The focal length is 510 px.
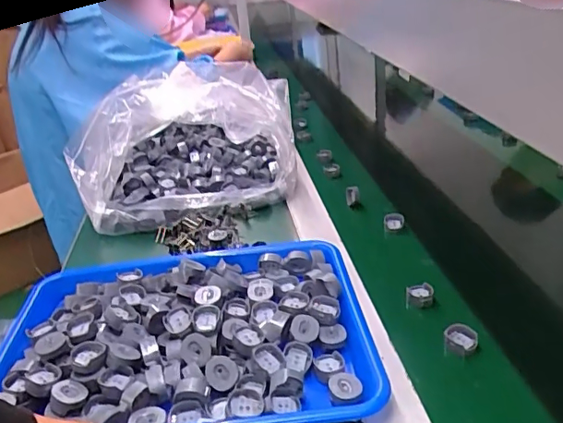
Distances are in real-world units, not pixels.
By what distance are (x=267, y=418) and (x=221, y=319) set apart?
0.116 m

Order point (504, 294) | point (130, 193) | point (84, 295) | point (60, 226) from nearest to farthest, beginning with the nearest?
point (84, 295) < point (130, 193) < point (60, 226) < point (504, 294)

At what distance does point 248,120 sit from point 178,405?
1.647 feet

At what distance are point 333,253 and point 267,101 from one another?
1.086ft

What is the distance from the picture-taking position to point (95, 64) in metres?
1.043

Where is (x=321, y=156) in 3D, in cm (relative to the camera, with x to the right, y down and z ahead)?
(6.7, -9.2, 86.3)

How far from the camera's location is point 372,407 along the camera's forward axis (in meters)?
0.378

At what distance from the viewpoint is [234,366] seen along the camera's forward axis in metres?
0.433

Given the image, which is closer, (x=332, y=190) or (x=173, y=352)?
(x=173, y=352)

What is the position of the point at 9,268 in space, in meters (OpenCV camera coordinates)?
(-0.875, 0.183, 1.657)

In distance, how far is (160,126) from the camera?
0.833 meters

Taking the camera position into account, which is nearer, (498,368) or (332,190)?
(498,368)

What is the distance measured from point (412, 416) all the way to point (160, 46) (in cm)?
94.5

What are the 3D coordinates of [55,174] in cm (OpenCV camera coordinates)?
(-52.2, -8.6, 119.0)

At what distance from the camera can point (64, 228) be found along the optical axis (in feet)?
4.104

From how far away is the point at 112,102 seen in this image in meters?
0.789

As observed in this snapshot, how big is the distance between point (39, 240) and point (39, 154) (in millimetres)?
639

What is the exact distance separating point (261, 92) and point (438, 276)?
39.7 cm

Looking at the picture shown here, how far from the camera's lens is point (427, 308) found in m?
0.525

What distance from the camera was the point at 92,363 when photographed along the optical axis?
16.90 inches

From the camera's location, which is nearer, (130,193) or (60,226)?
(130,193)

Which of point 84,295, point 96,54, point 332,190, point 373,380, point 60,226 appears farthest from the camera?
point 60,226

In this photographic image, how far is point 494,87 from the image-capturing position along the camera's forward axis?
687 millimetres
